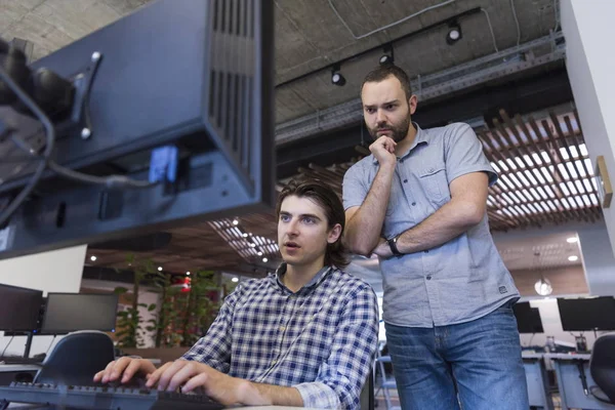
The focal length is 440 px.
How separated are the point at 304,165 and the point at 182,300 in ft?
7.94

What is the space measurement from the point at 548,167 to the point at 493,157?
3.02 ft

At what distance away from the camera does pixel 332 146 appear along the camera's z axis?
17.9 feet

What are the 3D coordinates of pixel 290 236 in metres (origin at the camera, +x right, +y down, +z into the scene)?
(-0.05, 0.10, 1.37)

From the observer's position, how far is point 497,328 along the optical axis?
121cm

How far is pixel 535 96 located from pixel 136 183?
4.64m

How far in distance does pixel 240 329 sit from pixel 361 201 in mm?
615

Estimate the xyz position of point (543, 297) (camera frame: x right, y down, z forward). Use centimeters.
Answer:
(647, 254, 1202)

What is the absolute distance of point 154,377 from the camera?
78 cm

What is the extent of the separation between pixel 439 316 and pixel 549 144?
4853 millimetres

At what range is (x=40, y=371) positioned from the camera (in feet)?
8.82

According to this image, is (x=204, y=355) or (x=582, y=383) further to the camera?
(x=582, y=383)

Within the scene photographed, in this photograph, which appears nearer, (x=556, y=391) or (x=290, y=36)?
(x=290, y=36)

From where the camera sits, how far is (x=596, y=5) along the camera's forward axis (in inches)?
78.7

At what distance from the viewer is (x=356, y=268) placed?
480 inches

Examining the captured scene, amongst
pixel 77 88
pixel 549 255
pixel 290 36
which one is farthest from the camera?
pixel 549 255

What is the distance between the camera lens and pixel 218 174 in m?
0.52

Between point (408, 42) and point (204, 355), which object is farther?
point (408, 42)

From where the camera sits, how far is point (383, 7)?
3.81 meters

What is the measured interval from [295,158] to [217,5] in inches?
201

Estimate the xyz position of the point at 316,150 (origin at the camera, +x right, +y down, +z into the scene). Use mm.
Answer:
(110, -695, 5562)

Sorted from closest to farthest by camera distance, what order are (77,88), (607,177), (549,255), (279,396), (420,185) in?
1. (77,88)
2. (279,396)
3. (420,185)
4. (607,177)
5. (549,255)

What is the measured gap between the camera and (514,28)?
409 cm
